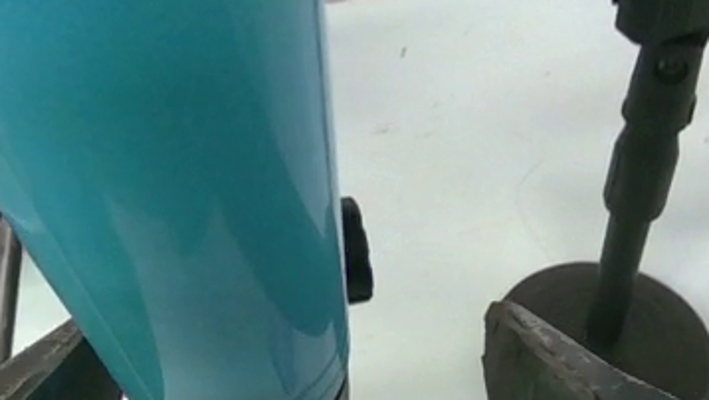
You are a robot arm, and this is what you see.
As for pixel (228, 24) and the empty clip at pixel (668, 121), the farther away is the empty clip at pixel (668, 121).
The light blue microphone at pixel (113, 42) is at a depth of 6.0 centimetres.
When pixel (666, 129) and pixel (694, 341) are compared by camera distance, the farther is pixel (694, 341).
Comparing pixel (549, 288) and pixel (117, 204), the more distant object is pixel (549, 288).
